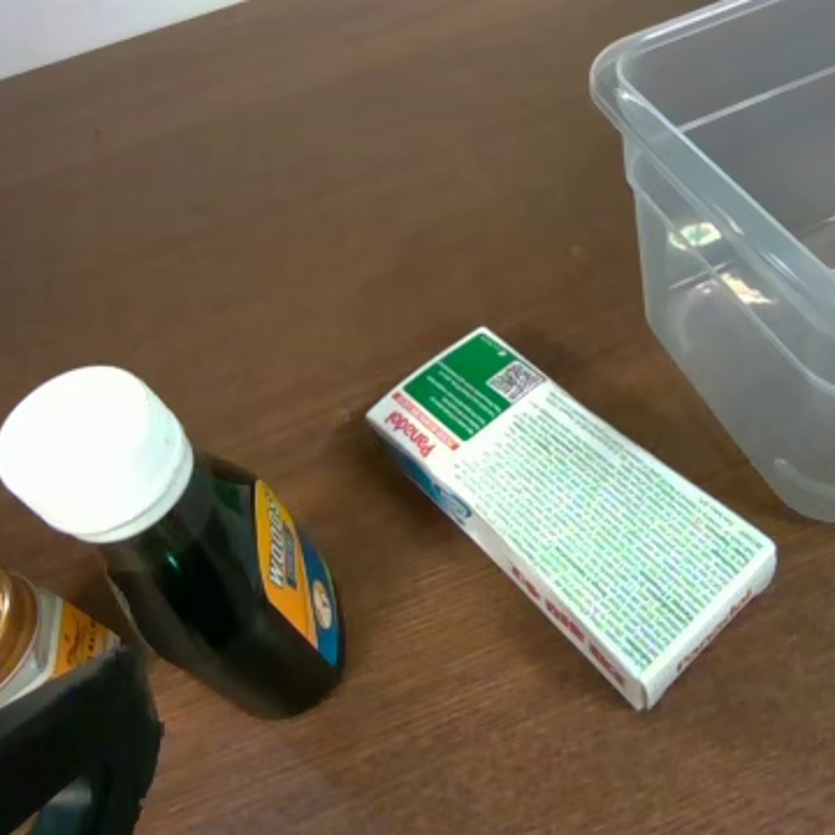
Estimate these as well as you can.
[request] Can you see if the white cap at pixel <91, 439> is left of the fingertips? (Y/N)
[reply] Y.
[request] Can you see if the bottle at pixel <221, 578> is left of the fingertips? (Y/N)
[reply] Y.
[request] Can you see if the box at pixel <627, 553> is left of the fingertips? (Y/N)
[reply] N.
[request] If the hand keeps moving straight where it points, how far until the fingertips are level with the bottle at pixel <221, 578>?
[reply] Roughly 6.1 centimetres.
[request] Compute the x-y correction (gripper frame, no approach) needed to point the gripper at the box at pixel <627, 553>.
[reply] 2.7 centimetres right, then 4.7 centimetres down.
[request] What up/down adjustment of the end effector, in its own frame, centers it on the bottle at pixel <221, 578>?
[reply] 3.1 centimetres down.
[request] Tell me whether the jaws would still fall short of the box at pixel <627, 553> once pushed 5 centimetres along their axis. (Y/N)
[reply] Y.
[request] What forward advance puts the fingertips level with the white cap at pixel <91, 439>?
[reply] Roughly 5.1 centimetres.
